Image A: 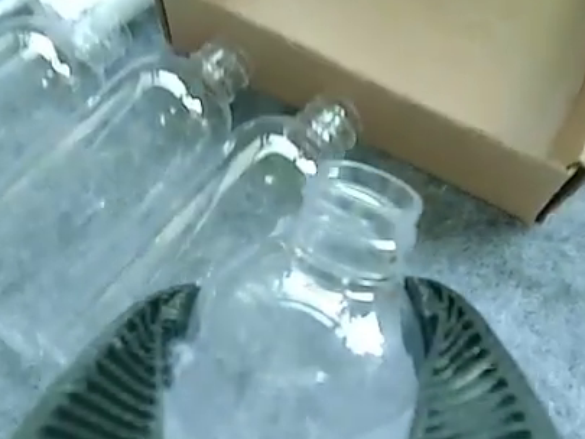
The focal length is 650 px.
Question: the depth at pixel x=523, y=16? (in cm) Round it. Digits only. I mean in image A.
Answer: 25

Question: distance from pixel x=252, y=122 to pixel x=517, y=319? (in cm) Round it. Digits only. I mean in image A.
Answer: 11

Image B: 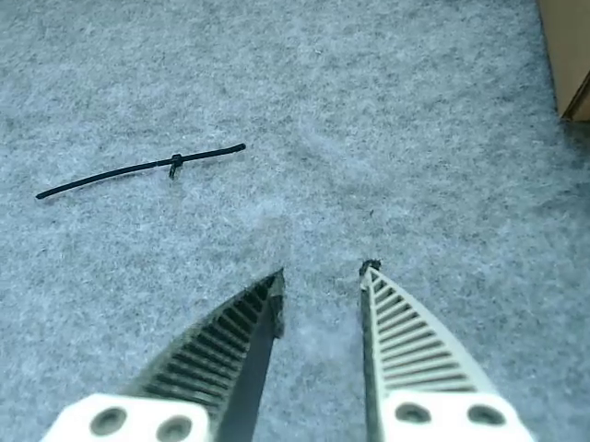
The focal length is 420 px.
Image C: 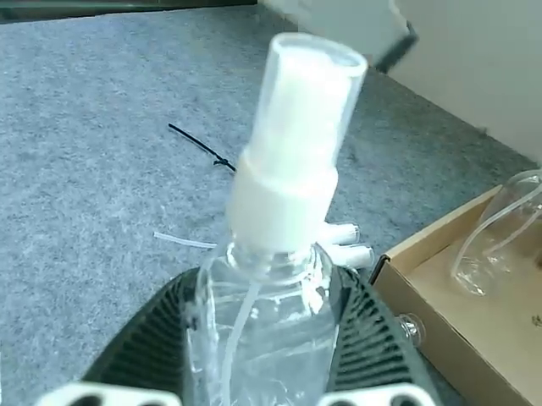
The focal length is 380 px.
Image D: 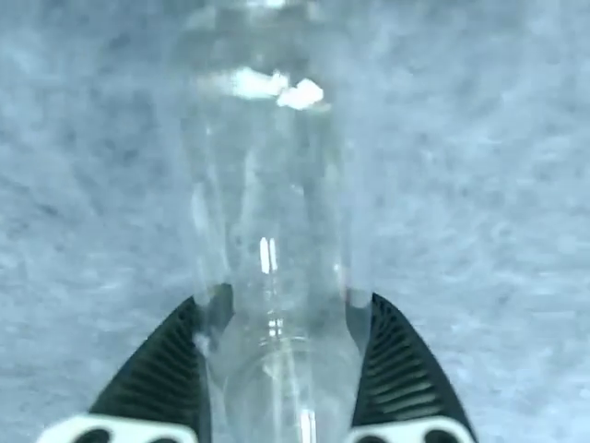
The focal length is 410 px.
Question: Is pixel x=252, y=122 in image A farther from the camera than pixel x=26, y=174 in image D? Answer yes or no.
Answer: Yes.

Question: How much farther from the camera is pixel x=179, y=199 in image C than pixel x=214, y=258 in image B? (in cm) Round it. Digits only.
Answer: 12

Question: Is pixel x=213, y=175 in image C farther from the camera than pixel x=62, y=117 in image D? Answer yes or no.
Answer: Yes.

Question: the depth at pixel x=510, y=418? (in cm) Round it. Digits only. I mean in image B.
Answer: 7

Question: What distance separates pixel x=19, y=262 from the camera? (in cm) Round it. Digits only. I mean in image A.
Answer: 21

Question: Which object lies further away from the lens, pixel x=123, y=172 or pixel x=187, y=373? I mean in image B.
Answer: pixel x=123, y=172

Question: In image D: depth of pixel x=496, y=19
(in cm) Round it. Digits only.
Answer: 8

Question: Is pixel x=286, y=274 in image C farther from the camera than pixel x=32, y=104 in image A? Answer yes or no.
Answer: No.

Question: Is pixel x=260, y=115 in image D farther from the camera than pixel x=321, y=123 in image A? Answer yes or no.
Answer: No.

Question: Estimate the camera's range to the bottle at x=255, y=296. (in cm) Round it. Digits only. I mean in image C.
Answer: 11

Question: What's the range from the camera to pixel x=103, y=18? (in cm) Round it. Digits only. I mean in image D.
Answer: 9

